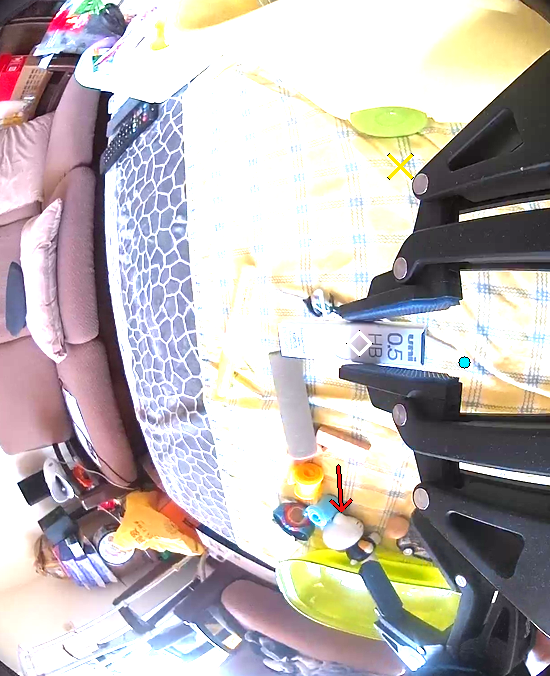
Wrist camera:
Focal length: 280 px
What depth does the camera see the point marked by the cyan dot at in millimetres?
166

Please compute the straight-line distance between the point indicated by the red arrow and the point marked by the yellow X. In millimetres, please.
319

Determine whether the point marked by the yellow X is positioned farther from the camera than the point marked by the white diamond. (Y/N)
Y

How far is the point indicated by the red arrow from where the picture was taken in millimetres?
247

